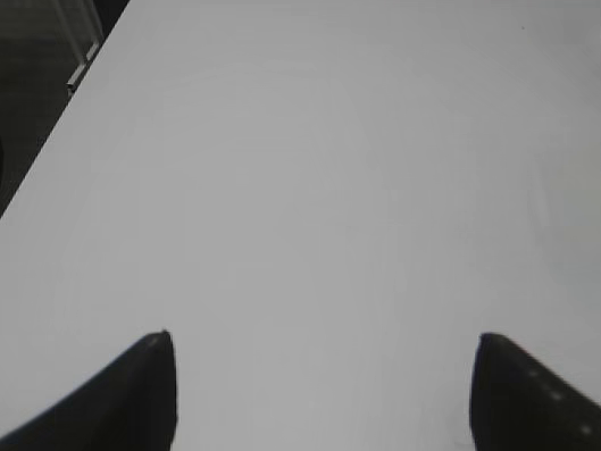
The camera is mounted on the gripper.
Please estimate how far the surface at (64, 61) lies from the surface at (46, 429). (Unit: centimeters) No need to be exact.

205 centimetres

Depth order question: does the surface at (46, 429) come after the surface at (240, 376) going away from the camera?

Nope

What's the depth of the surface at (250, 286) in this frame? (Unit: centimeters) No need to be exact.

40 centimetres

Work out how far the surface at (425, 295) is from the camera's viewpoint. (Unit: centimeters) No need to be exact.

39 centimetres

What's the depth to the surface at (381, 239)? (Unit: centimeters) No need to be exact.

42 centimetres

What's the z-distance of the surface at (64, 61) from the camera? (Unit: centimeters) No need to be exact.

190 centimetres

How far is the surface at (91, 103) from me, looking through this camera? (Unit: centimeters) No need to be exact.

54 centimetres

